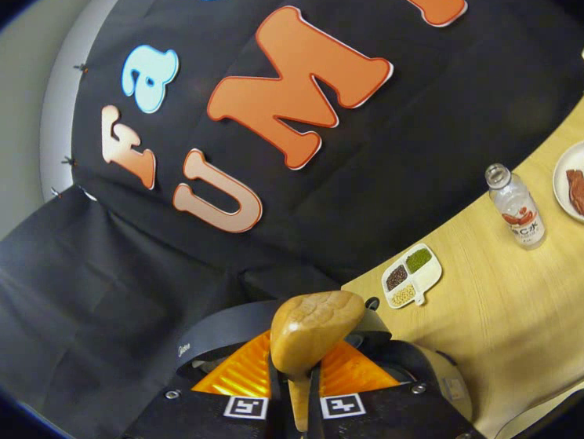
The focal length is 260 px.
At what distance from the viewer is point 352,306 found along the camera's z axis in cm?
9.0

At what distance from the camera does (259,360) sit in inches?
3.90

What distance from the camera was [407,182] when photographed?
1.740 ft

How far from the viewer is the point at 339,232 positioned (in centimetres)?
68.2

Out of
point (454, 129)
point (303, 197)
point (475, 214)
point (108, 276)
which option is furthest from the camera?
point (108, 276)

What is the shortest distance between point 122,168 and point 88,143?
8.03 inches

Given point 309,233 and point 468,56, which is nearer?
point 468,56

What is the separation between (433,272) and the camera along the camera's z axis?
0.474 metres

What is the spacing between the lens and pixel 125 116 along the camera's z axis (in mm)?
563

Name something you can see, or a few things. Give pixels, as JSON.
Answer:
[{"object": "wooden table", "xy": [531, 320]}, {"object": "small water bottle", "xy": [516, 207]}]

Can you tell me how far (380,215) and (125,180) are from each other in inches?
32.64

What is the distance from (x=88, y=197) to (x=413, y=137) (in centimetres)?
116.9

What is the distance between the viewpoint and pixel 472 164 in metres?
0.442

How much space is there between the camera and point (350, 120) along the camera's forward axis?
47.0 centimetres

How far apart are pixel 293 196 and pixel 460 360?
558 mm

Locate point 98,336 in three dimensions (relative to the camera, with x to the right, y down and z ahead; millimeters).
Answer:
(-729, 507, 633)

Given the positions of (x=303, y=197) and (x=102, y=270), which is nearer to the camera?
(x=303, y=197)

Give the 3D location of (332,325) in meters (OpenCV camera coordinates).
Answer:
(0.015, 0.045, 0.085)
